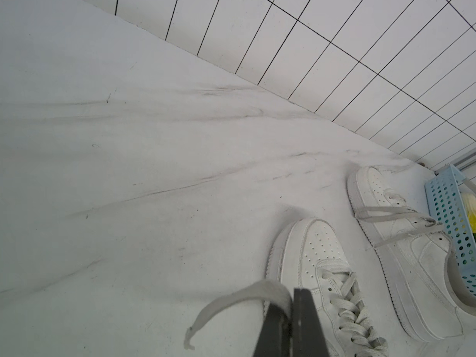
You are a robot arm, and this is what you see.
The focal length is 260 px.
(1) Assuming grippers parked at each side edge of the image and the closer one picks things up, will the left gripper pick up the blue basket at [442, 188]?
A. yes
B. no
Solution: B. no
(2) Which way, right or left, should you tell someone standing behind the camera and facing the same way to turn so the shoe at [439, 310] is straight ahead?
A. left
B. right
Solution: B. right
